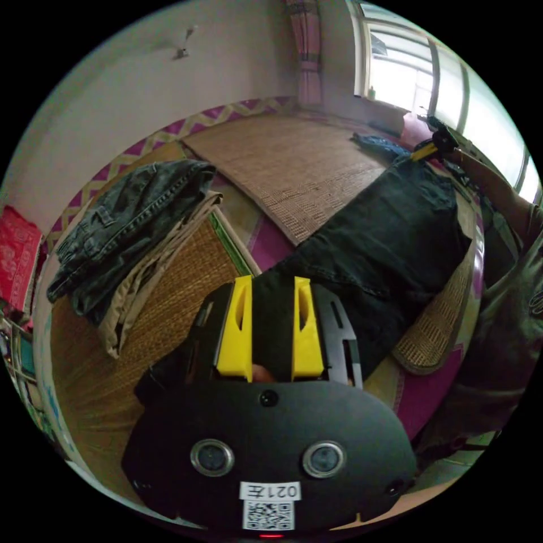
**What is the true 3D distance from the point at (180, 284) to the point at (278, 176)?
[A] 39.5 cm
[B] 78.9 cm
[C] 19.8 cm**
[A]

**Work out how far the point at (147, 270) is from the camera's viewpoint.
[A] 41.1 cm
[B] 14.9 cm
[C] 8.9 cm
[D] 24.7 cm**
[D]

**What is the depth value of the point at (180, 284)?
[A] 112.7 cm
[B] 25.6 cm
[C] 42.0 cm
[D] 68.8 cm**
[B]

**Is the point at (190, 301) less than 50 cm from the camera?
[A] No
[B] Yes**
[B]

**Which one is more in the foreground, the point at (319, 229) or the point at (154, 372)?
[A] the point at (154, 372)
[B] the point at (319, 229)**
[A]

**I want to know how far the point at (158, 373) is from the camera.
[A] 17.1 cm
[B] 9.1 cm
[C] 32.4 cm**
[A]

